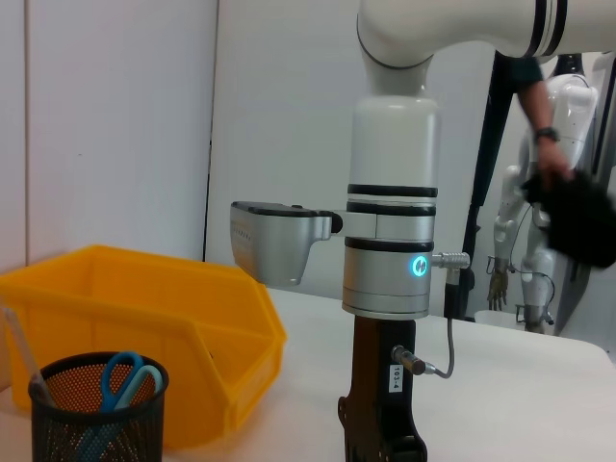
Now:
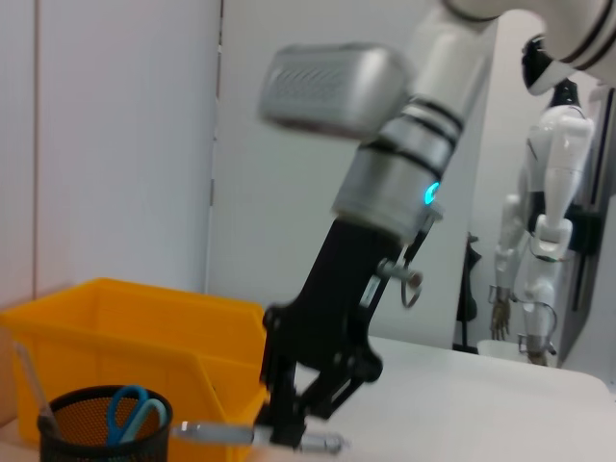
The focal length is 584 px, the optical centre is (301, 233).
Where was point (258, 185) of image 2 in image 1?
[256, 151]
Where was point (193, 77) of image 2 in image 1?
[189, 38]
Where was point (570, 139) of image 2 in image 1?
[573, 108]
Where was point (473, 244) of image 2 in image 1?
[473, 217]
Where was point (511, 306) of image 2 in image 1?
[509, 276]
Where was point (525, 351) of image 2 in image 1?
[522, 321]
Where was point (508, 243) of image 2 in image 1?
[507, 215]
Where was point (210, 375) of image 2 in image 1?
[207, 343]
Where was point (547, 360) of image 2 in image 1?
[544, 329]
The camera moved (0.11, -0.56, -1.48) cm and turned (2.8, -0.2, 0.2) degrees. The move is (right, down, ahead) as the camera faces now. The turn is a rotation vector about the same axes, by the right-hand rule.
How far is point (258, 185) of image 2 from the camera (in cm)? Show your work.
Same point in image 1: (256, 151)
Lens distortion: small
Without the rotation = (256, 151) rotated by (-2.8, 0.2, -0.2) degrees = (258, 180)
Parallax in y = 180 - 185 = -5 px, too small to triangulate
Estimated depth ≈ 90.7 cm
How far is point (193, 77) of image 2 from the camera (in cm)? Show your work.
Same point in image 1: (189, 38)
Lens distortion: small
Without the rotation = (189, 38) rotated by (-2.8, 0.2, -0.2) degrees = (192, 70)
Parallax in y = 70 - 77 = -7 px, too small to triangulate
Estimated depth ≈ 81.2 cm
